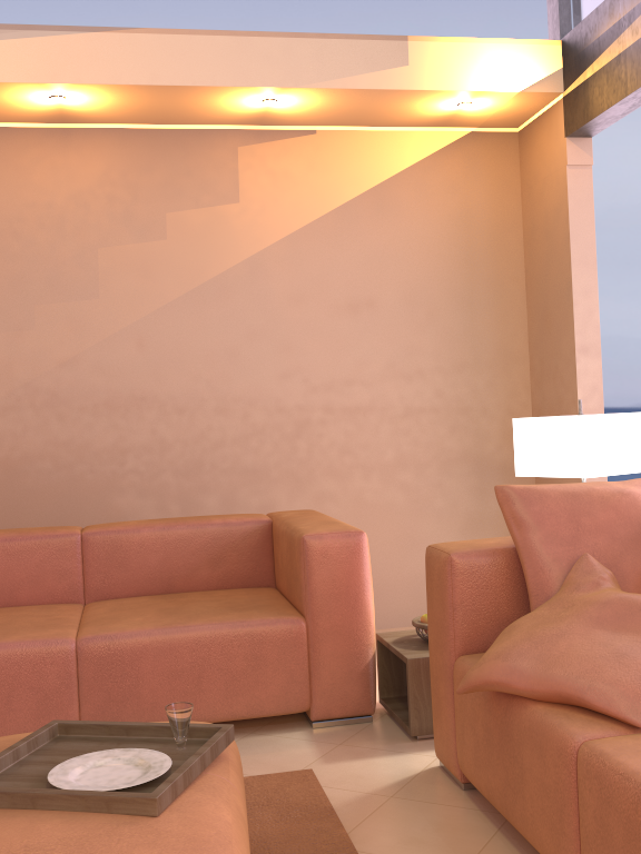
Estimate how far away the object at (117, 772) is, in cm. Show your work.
Edge pixels: (47, 775), (172, 764)
Physical span ≈ 24.6 cm
Span in pixels = √((172 − 47)² + (775 − 764)²) = 125 px
Focal length ≈ 990 px
Distance from the camera = focal length × physical span / span in pixels = 990 × 24.6 / 125 = 194.8 cm
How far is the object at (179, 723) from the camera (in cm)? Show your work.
Edge pixels: (179, 702), (179, 745)
Physical span ≈ 9.1 cm
Span in pixels = 745 − 702 = 43 px
Distance from the camera = focal length × physical span / span in pixels = 990 × 9.1 / 43 = 209.5 cm
